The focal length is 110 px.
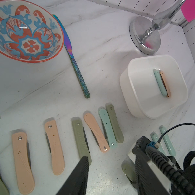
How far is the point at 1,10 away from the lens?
0.22 meters

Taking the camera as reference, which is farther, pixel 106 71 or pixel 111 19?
pixel 111 19

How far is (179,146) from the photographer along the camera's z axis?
14.60 inches

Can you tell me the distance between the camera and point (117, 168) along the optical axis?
0.890 feet

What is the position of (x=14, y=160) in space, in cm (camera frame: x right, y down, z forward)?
(-14.6, 10.4, 20.7)

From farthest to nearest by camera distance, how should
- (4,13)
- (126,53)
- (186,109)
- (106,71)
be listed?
(186,109) > (126,53) > (106,71) > (4,13)

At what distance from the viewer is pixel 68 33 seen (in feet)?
1.02

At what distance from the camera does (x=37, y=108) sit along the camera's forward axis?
0.787 feet

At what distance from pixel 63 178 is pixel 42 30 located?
302 mm

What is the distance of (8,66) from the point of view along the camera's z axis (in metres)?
0.24

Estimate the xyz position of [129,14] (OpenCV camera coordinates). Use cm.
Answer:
(12.9, -31.5, 43.2)

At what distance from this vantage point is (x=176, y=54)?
51.0 cm

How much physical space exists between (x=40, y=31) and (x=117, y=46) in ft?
0.75

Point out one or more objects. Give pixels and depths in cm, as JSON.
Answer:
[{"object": "box", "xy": [128, 94], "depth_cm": 29.0}, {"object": "patterned bowl", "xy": [22, 32], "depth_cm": 25.2}, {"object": "rainbow table knife", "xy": [75, 62], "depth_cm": 28.9}]

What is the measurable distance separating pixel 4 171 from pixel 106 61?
1.040ft

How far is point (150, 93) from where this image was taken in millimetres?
374

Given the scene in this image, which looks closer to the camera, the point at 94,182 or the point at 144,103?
the point at 94,182
